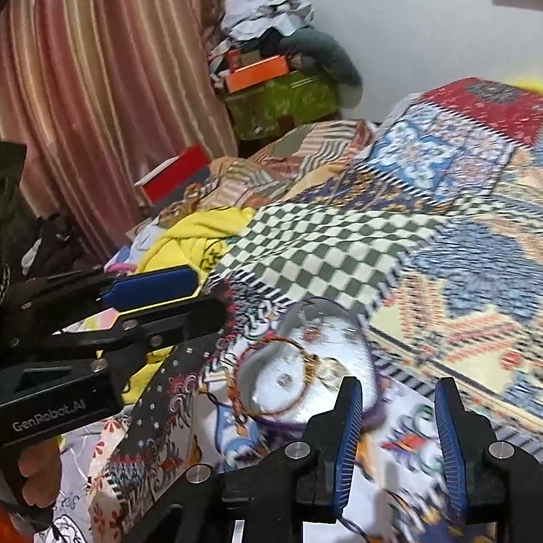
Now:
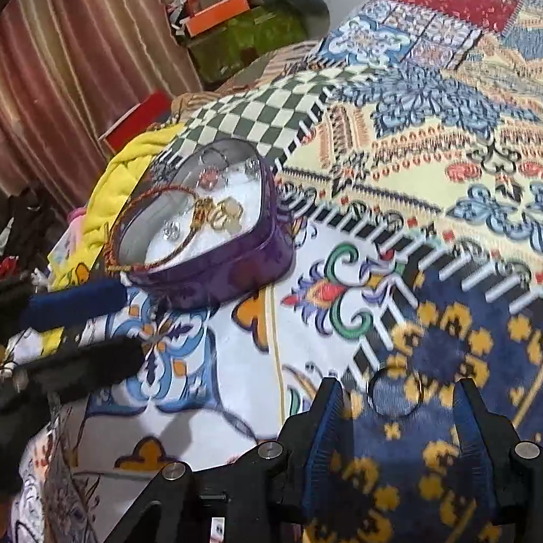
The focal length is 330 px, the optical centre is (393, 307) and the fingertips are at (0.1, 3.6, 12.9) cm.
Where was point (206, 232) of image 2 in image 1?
[317, 387]
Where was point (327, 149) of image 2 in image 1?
[407, 319]
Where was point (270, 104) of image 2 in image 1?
[351, 255]
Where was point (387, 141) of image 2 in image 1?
[457, 324]
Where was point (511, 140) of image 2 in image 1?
out of view
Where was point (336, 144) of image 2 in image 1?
[416, 317]
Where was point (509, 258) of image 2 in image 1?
[537, 431]
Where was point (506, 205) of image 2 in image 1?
[538, 389]
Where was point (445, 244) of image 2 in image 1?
[497, 418]
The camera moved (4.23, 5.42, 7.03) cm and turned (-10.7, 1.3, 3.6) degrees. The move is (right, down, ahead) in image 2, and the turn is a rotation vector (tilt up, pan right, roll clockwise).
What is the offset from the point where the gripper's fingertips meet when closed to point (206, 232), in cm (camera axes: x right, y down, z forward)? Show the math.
Match in image 1: (317, 387)
Lens distortion: too large to triangulate
Depth ~ 14.3 cm
Right of the camera ~ -9.3 cm
Down from the camera ~ -3.7 cm
Offset = (right, down, depth) - fingertips = (-9.3, -3.7, 14.3) - (0.1, 3.6, 12.9) = (-9.4, -7.3, 1.4) cm
Between the fingers? no
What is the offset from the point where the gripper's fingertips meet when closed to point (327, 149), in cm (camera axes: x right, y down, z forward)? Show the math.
Match in image 1: (407, 319)
Lens distortion: too large to triangulate
Depth ~ 17.1 cm
Right of the camera ~ -3.8 cm
Down from the camera ~ -9.1 cm
Offset = (right, down, depth) - fingertips = (-3.8, -9.1, 17.1) - (0.1, 3.6, 12.9) = (-3.9, -12.7, 4.2) cm
Between the fingers? no
